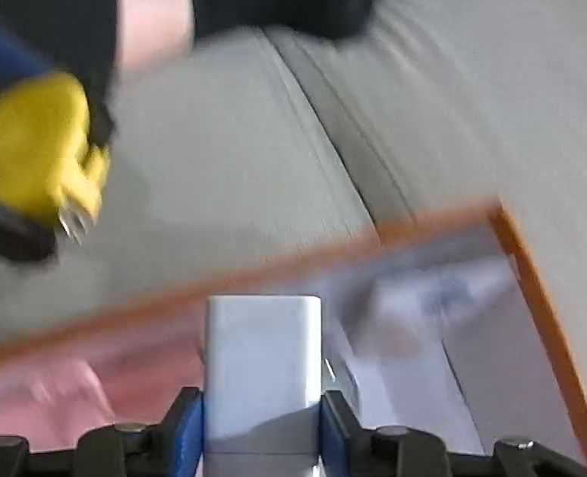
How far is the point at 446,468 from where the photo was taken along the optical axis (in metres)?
0.083

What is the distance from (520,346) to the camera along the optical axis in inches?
9.70

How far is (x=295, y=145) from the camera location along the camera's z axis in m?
0.385

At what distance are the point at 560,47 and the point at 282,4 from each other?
26.9 centimetres

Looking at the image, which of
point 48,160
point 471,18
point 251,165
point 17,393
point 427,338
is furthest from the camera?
point 471,18

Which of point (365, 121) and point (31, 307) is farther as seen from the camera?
point (365, 121)

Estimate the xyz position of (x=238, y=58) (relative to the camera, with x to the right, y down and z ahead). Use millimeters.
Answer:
(-41, -139, 416)

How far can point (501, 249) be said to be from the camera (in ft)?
0.793

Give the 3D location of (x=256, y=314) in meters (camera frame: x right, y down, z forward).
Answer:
(-0.009, 0.019, 0.139)

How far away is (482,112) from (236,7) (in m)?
0.205

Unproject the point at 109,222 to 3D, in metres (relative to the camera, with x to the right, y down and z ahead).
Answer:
(-0.114, -0.011, 0.337)

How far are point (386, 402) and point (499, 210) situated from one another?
130 mm

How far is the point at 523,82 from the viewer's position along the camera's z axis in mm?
441

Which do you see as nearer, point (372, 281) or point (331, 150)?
point (372, 281)

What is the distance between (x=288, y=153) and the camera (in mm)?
381

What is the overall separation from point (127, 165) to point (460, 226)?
22.0 centimetres

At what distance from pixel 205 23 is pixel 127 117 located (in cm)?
9.3

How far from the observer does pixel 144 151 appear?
1.196 feet

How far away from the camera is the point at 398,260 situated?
249mm

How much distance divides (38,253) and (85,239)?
0.178 m

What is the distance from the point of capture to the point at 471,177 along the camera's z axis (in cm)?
38.4

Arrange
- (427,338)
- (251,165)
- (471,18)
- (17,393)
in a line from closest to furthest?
(17,393) < (427,338) < (251,165) < (471,18)

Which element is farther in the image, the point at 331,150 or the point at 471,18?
the point at 471,18
